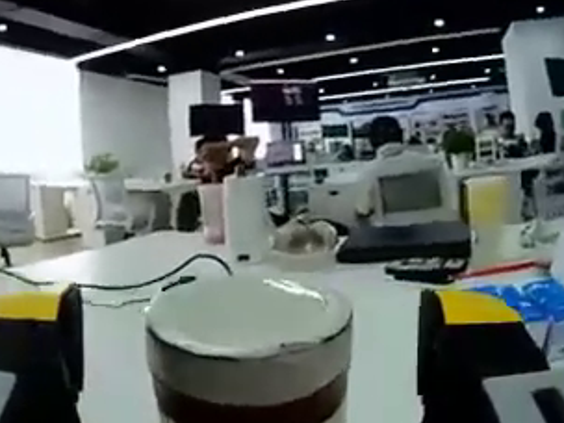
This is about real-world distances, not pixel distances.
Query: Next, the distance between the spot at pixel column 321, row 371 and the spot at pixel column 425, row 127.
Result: Approx. 220.7 in.
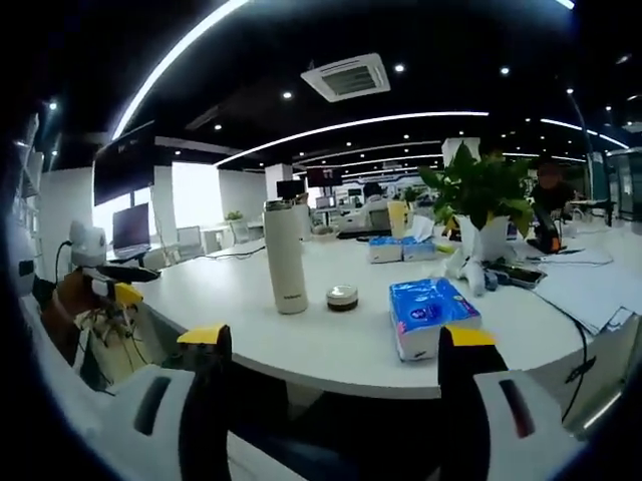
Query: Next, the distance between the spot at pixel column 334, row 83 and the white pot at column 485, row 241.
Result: Approx. 110.4 in.
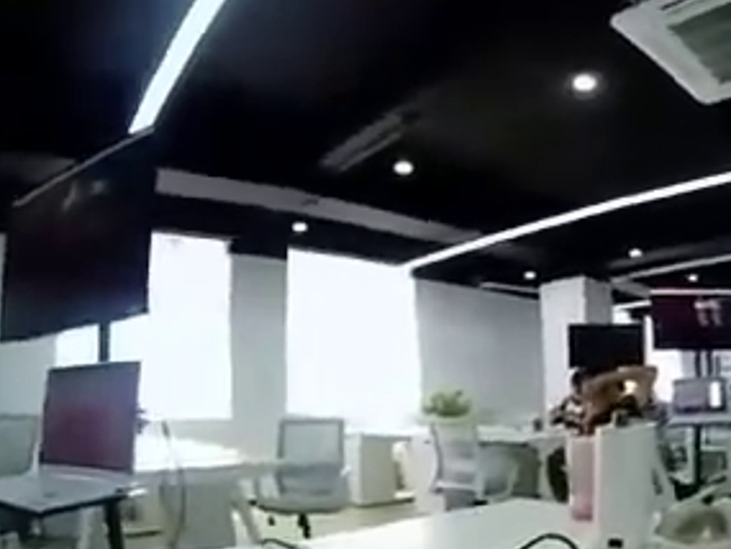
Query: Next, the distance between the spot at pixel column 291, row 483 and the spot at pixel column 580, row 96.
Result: Approx. 122.1 in.
